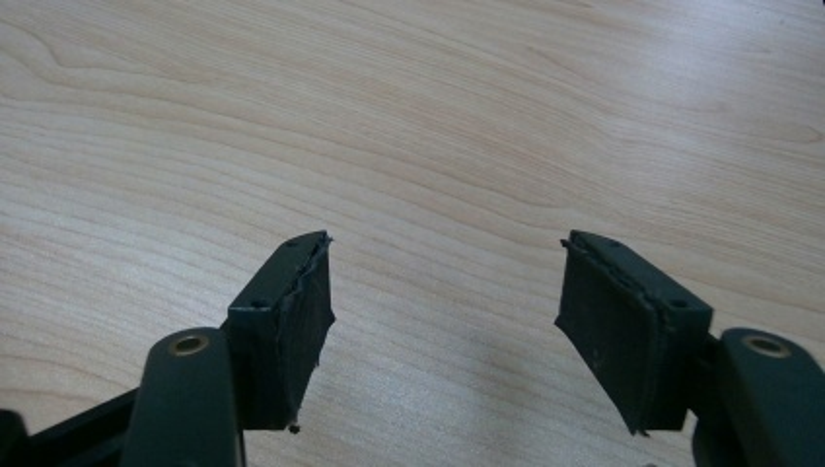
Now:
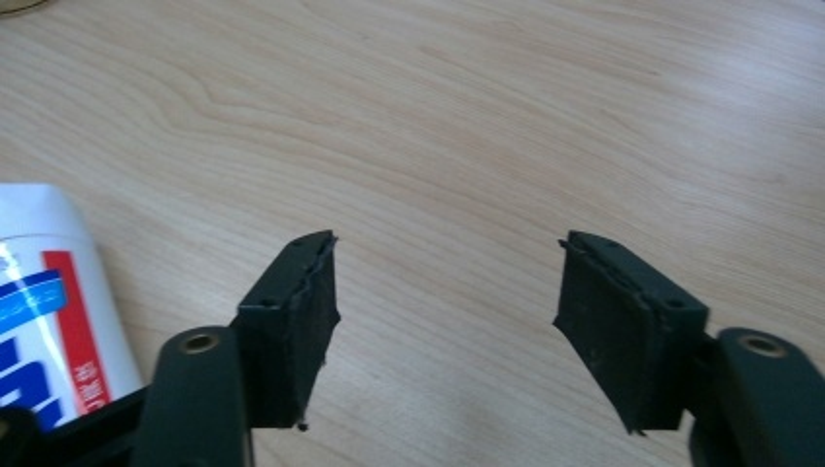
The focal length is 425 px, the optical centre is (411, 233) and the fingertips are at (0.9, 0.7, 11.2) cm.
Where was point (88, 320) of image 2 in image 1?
out of view
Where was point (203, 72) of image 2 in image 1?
[48, 31]
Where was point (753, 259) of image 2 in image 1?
[699, 196]
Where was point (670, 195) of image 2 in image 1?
[605, 133]
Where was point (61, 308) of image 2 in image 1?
out of view
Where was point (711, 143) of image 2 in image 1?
[648, 74]
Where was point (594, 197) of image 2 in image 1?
[521, 142]
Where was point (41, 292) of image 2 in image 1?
out of view
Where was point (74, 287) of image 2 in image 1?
out of view
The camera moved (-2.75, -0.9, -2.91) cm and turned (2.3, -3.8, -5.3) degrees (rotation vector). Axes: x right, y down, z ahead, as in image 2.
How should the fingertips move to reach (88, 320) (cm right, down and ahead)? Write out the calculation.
Same point in image 1: out of view, so can't triangulate
Depth by eye ≈ 12.9 cm
Right of the camera = (x - centre x) · depth / focal length = (88 - 411) · 12.9 / 425 = -9.8 cm
Down from the camera = (y - centre y) · depth / focal length = (320 - 233) · 12.9 / 425 = 2.6 cm
Offset = (right, down, depth) - fingertips = (-9.8, 2.6, 12.9) - (0.9, 0.7, 11.2) = (-10.7, 1.9, 1.7) cm
Would closing now pinch that exact spot? no
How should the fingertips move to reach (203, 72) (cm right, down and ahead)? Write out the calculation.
Same point in image 1: (48, 31)
Lens distortion: small
Corrected for the turn = (48, 31) rotated by (-2.3, 3.8, 5.3) degrees = (118, 32)
Disparity in x = 118 - 203 = -85 px
Pixels from centre = 118 - 411 = -293 px
Depth = (focal length · move right - pixels from centre · move ahead) / disparity = (425 · (-2.75) - (-293) · (-2.91)) / (-85) = (-1168.75 - 852.63) / (-85) = -2021.38 / (-85) = 23.8 cm
Right of the camera ≈ -11.8 cm
Down from the camera ≈ -9.1 cm
Offset = (right, down, depth) - fingertips = (-11.8, -9.1, 23.8) - (0.9, 0.7, 11.2) = (-12.7, -9.8, 12.6) cm
Would closing now pinch that exact spot? no
